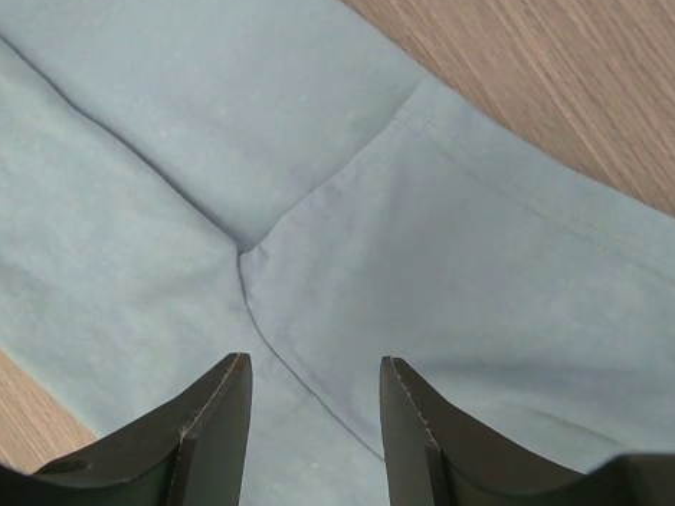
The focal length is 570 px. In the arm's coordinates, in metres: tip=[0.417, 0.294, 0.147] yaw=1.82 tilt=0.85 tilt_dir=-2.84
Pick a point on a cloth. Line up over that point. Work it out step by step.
Cloth: at (156, 166)
Spot straight below the gripper: (332, 331)
Gap right in the picture ~ -0.088 m
Gap up in the picture ~ 0.081 m
Picture right, in the arm's axes = (cos(yaw), sin(yaw)) = (cos(1.82), sin(1.82)) = (-0.247, 0.969)
Picture up, in the arm's axes = (-sin(yaw), cos(yaw)) = (-0.969, -0.247)
Move = gap right * picture right + gap up * picture up = -0.088 * (-0.247, 0.969) + 0.081 * (-0.969, -0.247) = (-0.057, -0.105) m
Target = tip + move = (0.417, 0.294) + (-0.057, -0.105) = (0.360, 0.189) m
Length of the move = sqrt((-0.057)**2 + (-0.105)**2) = 0.119 m
Lined up already (within 0.02 m)? 0.119 >= 0.02, so no
